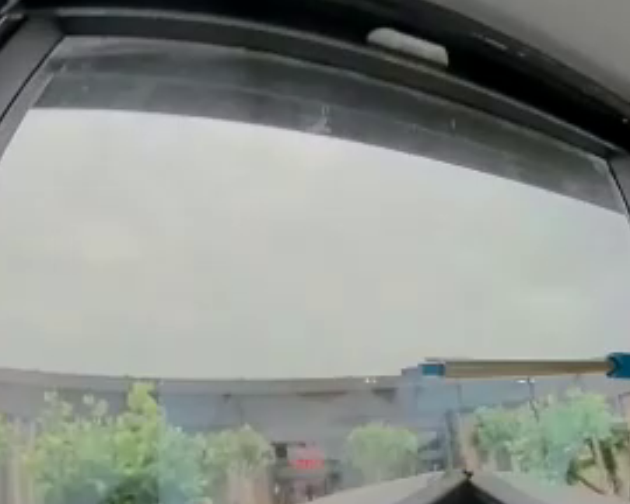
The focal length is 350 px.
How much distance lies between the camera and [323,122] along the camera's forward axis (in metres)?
0.370

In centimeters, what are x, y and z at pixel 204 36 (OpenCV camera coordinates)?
(-12.7, -22.2, 36.9)

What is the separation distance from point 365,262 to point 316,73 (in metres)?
0.229

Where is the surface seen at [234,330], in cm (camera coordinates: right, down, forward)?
(-6.1, 5.6, 27.2)

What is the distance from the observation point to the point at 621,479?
8.27 inches

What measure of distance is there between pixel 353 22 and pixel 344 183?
0.145m

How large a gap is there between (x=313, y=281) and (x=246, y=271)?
54 mm

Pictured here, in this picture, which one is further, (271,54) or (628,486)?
(271,54)

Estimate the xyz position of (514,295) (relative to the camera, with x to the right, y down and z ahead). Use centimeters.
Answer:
(19.5, 4.1, 31.0)

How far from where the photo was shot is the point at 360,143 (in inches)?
14.44

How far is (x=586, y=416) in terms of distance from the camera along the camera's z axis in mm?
246

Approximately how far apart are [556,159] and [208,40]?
1.481 feet

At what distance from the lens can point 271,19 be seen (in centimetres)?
29.1

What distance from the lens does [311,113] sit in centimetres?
37.3

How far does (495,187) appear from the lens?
1.210 ft

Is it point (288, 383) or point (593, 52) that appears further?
point (593, 52)

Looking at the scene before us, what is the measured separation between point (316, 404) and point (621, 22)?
601 millimetres

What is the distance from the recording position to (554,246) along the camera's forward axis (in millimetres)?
345

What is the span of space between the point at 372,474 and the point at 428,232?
224 mm

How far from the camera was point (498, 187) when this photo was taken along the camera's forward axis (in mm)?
370

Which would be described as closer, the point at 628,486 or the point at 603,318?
the point at 628,486
